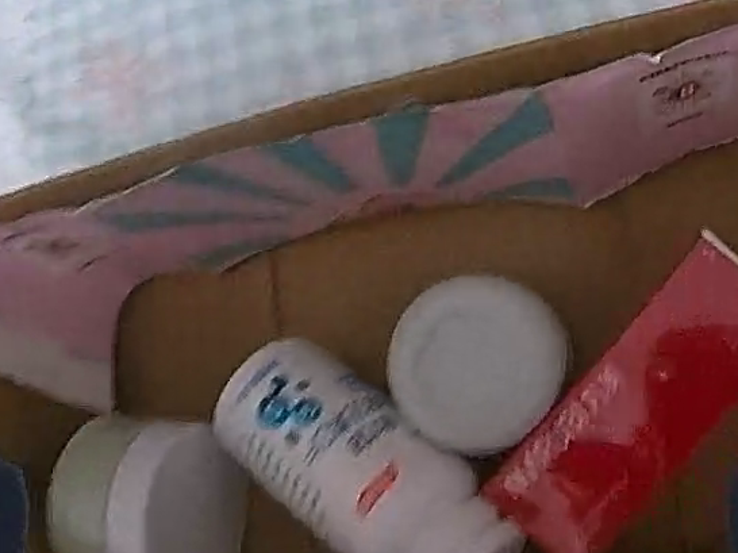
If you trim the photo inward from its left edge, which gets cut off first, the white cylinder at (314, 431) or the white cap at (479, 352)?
The white cylinder.
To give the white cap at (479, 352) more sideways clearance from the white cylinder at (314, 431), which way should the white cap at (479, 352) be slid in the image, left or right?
Right.
